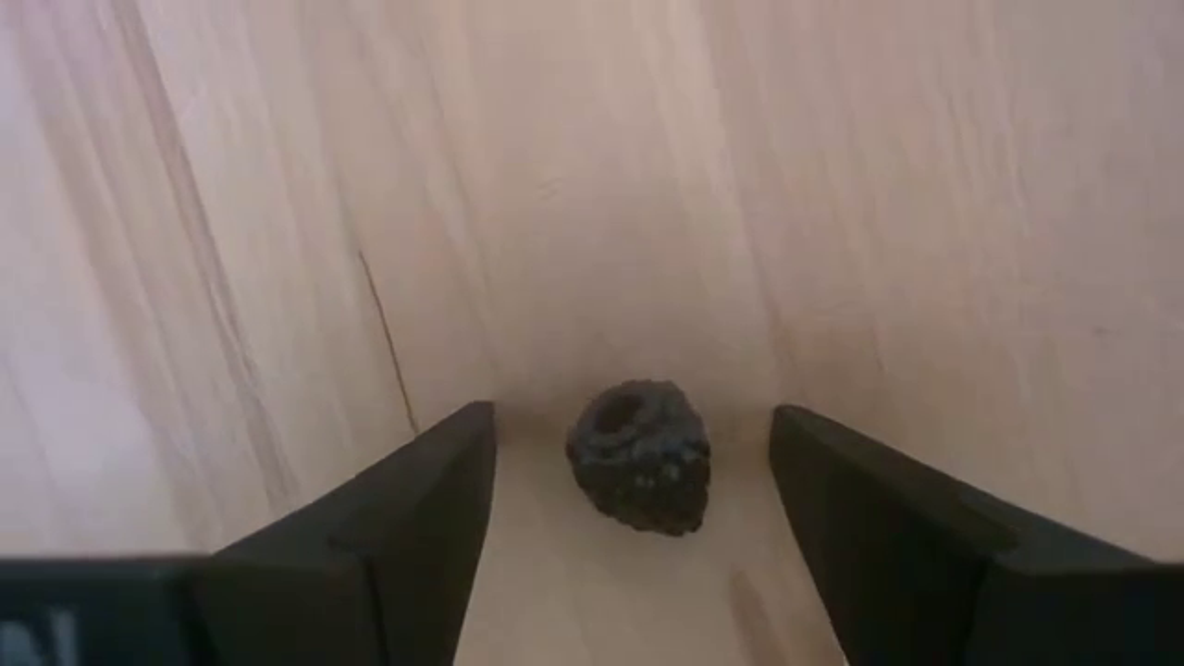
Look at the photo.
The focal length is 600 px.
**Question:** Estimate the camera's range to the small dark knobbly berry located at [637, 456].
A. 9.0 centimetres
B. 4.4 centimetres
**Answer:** A

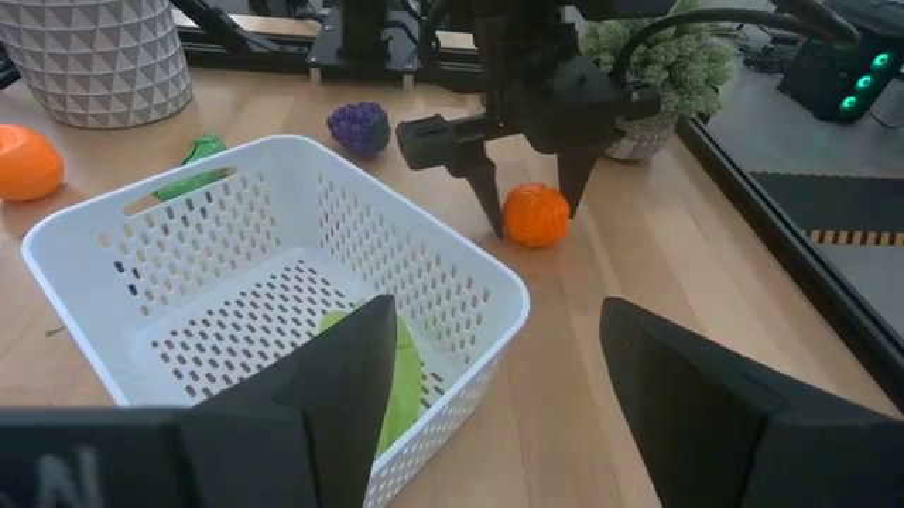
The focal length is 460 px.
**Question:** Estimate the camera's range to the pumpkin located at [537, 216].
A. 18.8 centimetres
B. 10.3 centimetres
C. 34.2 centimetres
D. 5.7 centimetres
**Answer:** C

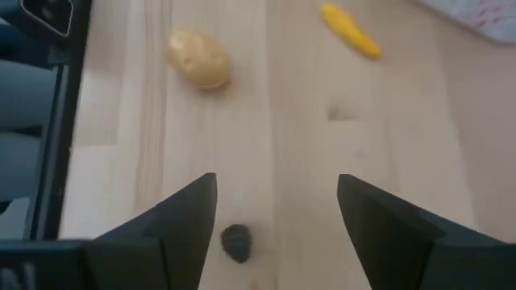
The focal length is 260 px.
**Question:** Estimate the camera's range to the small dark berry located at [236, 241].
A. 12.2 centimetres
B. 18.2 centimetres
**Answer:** B

